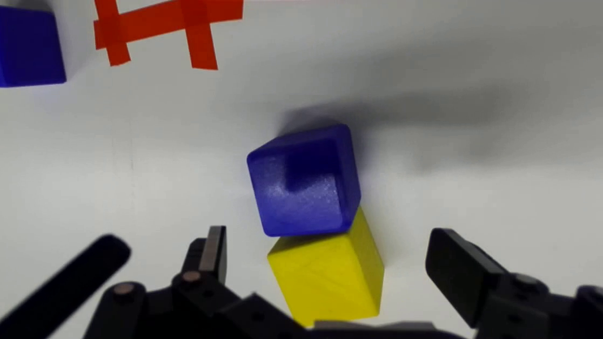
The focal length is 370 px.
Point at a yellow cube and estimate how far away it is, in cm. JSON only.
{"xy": [327, 281], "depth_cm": 20.1}
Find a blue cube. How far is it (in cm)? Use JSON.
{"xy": [300, 188], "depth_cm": 18.7}
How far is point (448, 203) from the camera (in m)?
0.213
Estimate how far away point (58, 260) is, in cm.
36.3
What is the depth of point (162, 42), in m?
0.247
